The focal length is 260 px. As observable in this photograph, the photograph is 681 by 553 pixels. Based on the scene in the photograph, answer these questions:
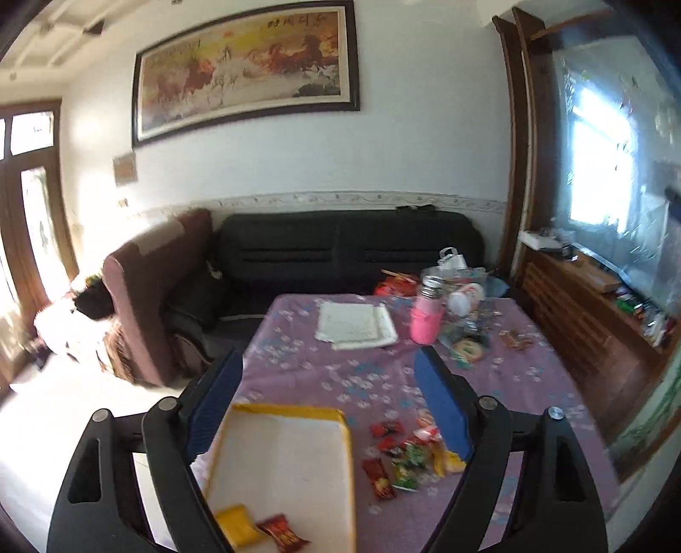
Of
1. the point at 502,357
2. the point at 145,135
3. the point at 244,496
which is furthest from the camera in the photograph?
the point at 145,135

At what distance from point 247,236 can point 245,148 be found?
0.662 meters

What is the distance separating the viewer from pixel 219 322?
1.374 metres

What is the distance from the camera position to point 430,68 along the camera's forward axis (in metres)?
1.337

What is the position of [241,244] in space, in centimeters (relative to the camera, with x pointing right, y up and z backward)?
(-57.7, 23.1, -168.6)

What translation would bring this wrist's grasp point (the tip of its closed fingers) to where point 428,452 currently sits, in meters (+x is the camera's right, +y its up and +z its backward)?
(0.182, -0.278, -0.242)

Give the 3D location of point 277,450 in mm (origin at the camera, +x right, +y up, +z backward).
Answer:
(-92, -314, -402)

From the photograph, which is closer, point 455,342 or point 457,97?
point 455,342

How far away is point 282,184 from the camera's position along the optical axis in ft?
5.816

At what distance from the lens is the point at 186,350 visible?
1374 millimetres

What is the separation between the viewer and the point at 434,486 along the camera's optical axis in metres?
0.321

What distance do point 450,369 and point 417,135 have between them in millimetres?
1620

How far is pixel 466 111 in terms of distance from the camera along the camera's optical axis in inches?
57.25

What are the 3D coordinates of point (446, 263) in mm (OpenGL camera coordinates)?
(752, 102, -1548)

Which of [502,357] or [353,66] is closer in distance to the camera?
[502,357]

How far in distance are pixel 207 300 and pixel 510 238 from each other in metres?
2.051

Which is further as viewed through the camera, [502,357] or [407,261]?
[407,261]

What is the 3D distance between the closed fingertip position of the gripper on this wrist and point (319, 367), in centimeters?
50.0

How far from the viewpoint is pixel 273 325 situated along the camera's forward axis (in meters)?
0.766

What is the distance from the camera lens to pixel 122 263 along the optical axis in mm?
975

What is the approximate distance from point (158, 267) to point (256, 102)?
1285mm

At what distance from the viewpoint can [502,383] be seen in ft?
1.654

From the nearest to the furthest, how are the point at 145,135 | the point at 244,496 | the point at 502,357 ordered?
the point at 244,496, the point at 502,357, the point at 145,135

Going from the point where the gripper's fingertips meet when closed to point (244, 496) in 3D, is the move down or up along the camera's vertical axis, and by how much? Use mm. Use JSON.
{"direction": "down", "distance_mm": 323}

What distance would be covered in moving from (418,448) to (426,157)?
180.3 cm

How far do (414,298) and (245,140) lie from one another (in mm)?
1586

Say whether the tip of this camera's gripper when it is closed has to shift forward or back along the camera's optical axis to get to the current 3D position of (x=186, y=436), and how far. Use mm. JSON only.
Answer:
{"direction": "back", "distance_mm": 70}
